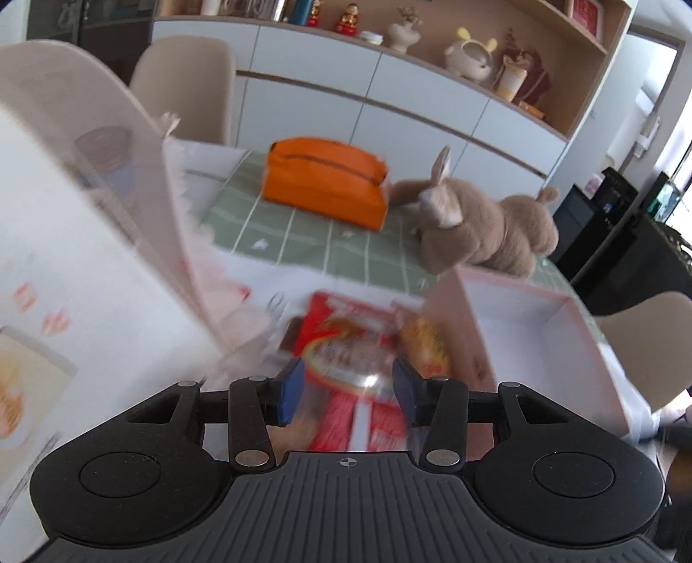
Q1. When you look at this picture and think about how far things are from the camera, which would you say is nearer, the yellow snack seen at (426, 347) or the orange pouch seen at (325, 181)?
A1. The yellow snack.

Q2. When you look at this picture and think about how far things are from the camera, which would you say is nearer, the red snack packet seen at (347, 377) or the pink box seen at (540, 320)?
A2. The red snack packet.

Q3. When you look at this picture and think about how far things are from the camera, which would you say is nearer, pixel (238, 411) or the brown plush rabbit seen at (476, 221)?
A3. Pixel (238, 411).

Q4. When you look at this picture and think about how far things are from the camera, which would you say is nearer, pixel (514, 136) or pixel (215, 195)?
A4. Pixel (215, 195).

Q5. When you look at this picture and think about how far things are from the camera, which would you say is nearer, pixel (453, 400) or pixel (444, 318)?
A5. Pixel (453, 400).

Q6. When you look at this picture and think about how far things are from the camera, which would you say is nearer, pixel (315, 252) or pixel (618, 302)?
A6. Pixel (315, 252).

